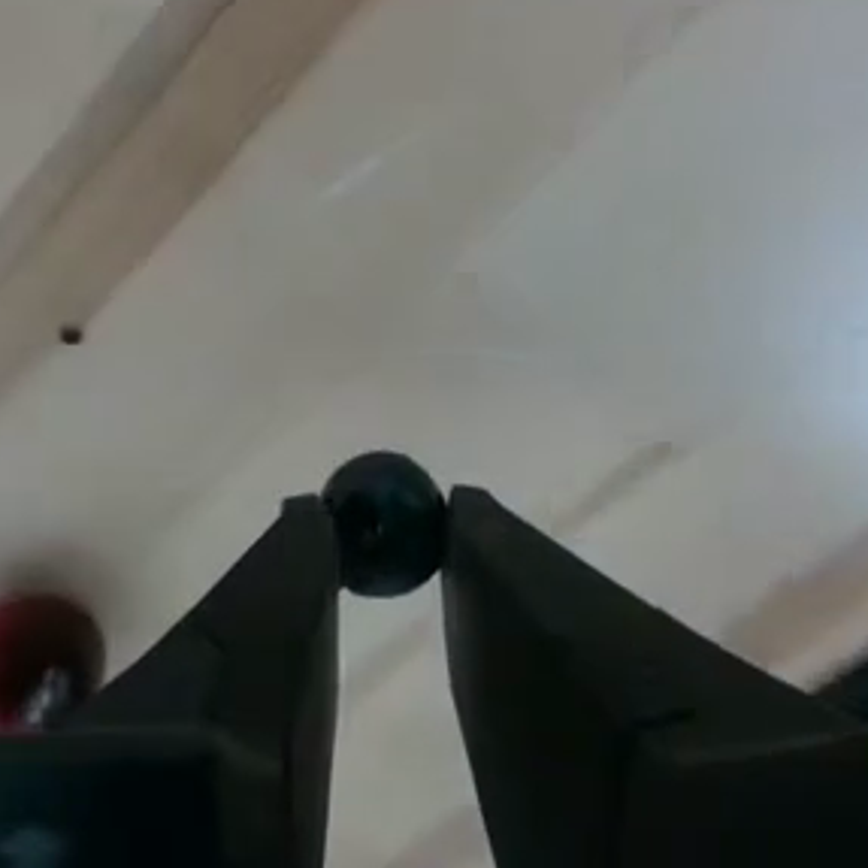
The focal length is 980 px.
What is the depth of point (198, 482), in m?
0.130
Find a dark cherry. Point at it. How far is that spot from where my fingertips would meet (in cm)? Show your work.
Where the fingertips would meet: at (384, 538), depth ≈ 11.0 cm
Dark cherry: at (382, 518), depth ≈ 10.0 cm
Ahead = object depth - fingertip depth = 10.0 - 11.0 = -1.0 cm
Right of the fingertips ≈ -0.1 cm
Down from the fingertips ≈ -0.4 cm
Total distance = √(ahead² + right² + down²) = √((-1.0)² + (-0.1)² + (-0.4)²) = 1.1 cm
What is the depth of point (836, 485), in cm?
13.2
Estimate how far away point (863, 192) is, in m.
0.110
